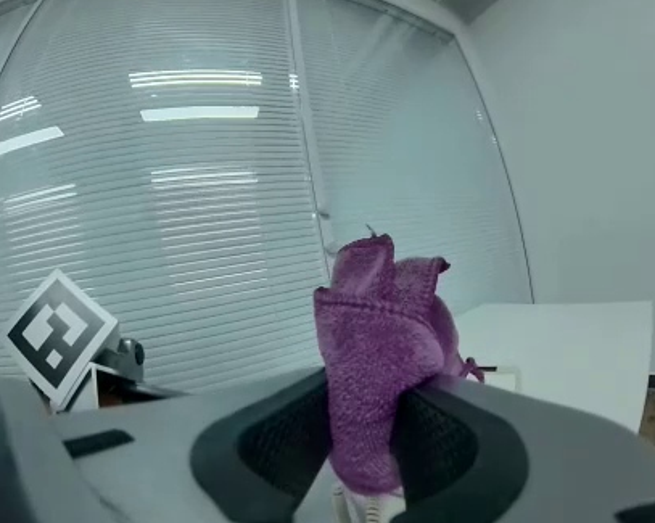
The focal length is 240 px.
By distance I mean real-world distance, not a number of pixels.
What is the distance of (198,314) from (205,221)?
0.748 feet

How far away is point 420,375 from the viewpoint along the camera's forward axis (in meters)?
0.082

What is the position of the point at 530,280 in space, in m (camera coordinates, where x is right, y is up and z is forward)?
(1.073, -0.121, 1.045)

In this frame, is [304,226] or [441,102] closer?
[304,226]

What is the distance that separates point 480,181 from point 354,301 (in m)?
1.203

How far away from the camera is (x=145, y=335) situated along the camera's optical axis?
1.680 ft

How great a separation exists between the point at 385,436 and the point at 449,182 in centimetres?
102.7

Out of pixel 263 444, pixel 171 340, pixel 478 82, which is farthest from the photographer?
pixel 478 82

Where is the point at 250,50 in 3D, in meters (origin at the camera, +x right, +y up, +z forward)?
(-0.287, 0.712, 0.660)

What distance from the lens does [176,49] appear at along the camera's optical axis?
575 millimetres

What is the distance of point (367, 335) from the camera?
94 millimetres

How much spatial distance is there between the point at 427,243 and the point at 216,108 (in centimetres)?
81.4

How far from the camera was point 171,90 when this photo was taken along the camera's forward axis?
57.0 cm

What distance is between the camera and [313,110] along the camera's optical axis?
0.722m

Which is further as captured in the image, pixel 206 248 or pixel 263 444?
pixel 206 248

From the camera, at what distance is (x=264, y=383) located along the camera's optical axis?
8.8cm

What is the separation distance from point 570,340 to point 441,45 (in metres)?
1.647

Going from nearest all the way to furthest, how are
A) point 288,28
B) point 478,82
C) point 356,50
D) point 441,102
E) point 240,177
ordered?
1. point 240,177
2. point 288,28
3. point 356,50
4. point 441,102
5. point 478,82

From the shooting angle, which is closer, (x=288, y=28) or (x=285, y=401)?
(x=285, y=401)

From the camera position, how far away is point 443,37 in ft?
3.553

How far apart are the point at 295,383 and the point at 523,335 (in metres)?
0.674

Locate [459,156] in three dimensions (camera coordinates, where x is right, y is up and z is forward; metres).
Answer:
(0.595, 0.476, 0.950)

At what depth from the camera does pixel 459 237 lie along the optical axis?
886mm
